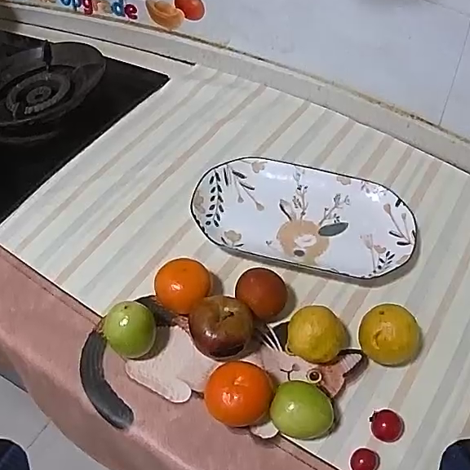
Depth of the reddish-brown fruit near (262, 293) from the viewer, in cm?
51.7 centimetres
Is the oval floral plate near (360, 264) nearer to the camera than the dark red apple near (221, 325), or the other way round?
the dark red apple
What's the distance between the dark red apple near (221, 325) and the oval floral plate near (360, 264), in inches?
7.7 inches
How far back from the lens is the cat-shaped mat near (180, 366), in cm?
52.4 centimetres
